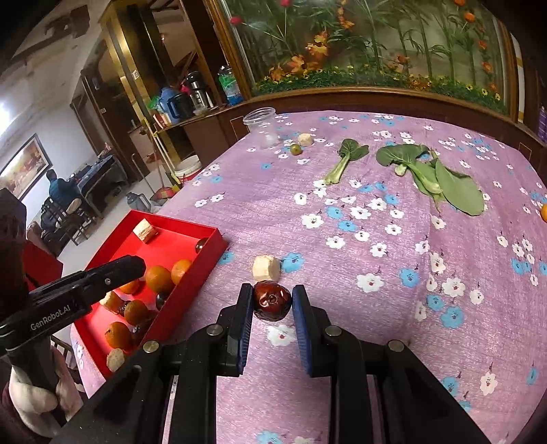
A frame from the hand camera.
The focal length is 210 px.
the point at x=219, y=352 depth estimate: 0.07 m
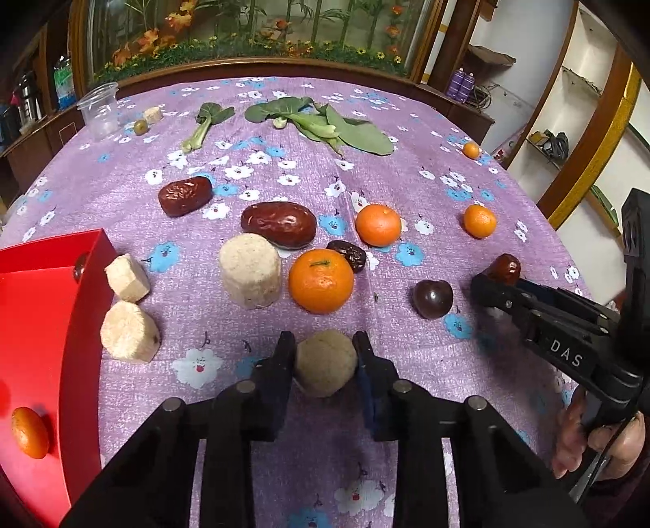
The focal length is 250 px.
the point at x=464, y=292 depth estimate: 0.18 m
